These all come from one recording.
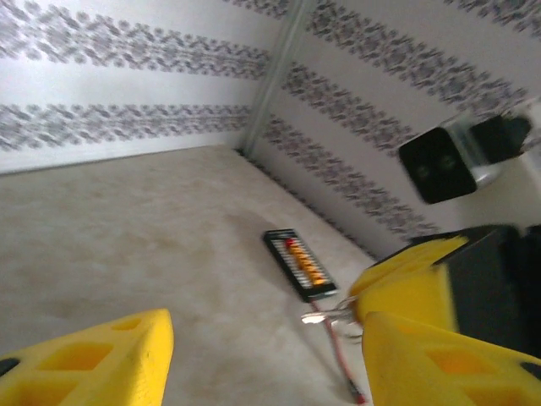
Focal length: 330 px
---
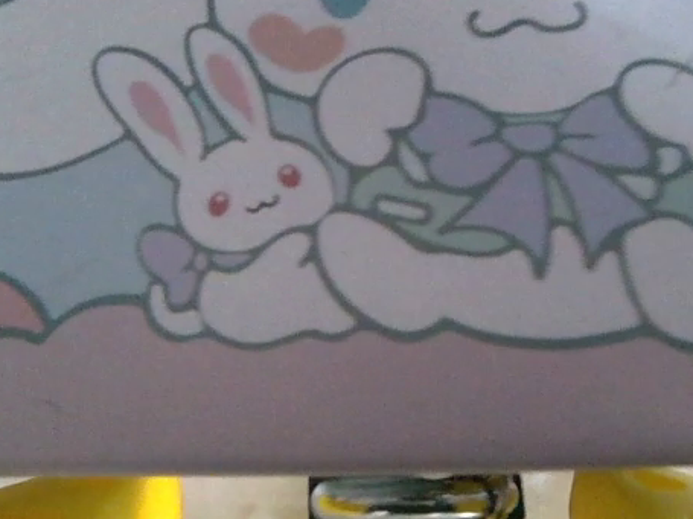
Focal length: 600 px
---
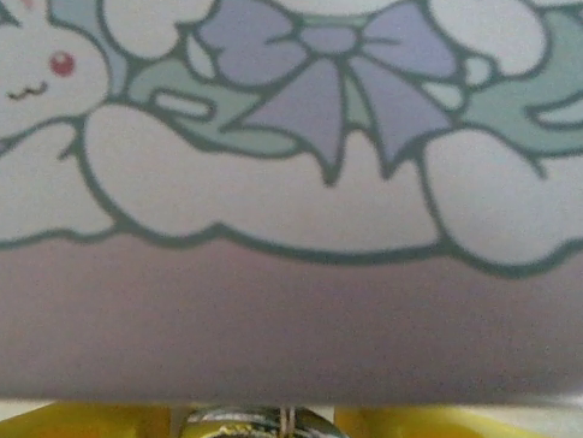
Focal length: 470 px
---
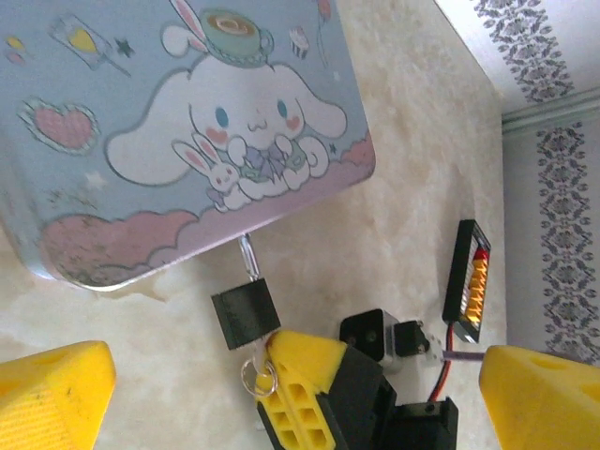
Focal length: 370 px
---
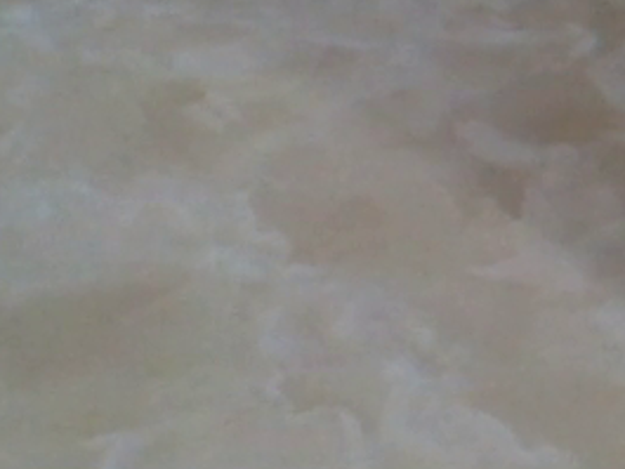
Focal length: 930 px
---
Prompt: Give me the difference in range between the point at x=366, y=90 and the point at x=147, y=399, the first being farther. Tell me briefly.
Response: 77mm behind.

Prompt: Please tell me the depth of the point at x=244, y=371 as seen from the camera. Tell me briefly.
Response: About 206mm.

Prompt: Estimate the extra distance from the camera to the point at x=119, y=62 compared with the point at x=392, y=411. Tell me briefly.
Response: It's 95mm farther away.

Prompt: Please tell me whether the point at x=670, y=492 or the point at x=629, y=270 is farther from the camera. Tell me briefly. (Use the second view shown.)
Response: The point at x=670, y=492.

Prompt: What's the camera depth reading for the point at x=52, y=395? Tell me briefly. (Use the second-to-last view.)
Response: It's 73mm away.

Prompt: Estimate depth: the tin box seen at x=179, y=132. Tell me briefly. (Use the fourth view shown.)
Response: The camera is 131mm from the tin box seen at x=179, y=132.

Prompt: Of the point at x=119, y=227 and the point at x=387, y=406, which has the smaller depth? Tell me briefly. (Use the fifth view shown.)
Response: Should be the point at x=387, y=406.

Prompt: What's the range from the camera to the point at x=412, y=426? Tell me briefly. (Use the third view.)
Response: I'd estimate 73mm.

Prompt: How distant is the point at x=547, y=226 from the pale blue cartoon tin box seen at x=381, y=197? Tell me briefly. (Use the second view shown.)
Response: Around 14mm.

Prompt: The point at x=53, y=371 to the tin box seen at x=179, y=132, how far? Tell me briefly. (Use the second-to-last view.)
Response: 86mm or so.

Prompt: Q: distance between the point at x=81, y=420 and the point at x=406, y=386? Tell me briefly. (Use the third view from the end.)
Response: I get 49mm.

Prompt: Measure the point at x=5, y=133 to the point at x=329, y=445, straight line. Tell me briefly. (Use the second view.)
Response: About 40mm, straight-line.

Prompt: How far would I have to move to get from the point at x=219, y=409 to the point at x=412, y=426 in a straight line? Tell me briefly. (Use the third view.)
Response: ~30mm

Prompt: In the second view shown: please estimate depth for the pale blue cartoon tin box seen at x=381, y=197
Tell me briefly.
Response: It's roughly 51mm from the lens.

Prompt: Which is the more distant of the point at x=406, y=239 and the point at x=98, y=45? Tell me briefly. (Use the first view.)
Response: The point at x=406, y=239 is the more distant one.

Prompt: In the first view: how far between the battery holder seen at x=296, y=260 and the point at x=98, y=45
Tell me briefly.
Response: Close to 443mm.

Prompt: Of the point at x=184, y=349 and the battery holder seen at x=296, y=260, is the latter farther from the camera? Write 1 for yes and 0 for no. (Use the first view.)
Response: 1

